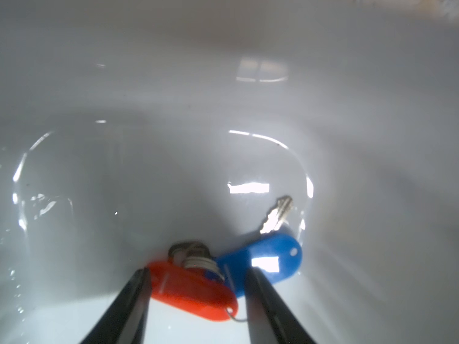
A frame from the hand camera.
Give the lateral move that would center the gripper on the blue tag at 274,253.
Right 0.034 meters.

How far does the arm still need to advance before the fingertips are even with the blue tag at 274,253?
0.008 meters.

